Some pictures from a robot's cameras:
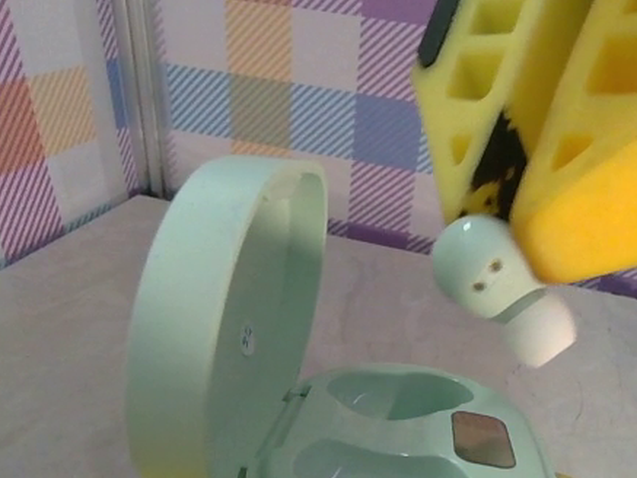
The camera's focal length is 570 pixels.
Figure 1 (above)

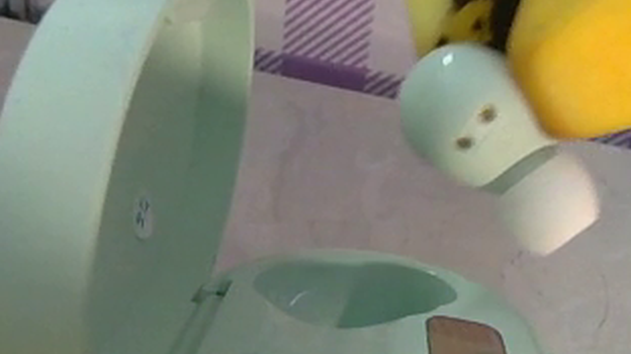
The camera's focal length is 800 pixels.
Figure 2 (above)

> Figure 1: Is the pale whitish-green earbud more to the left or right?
Right.
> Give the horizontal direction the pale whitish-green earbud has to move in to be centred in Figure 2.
Left.
